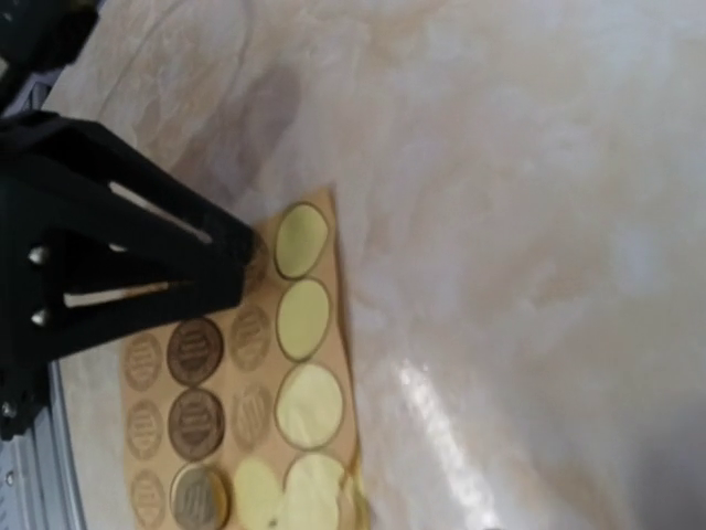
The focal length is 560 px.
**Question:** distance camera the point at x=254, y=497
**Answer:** Around 18.2 cm.

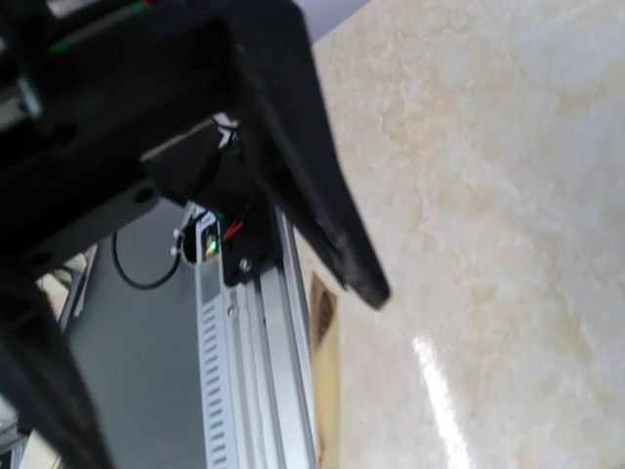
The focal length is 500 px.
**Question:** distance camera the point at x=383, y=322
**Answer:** Around 36.8 cm.

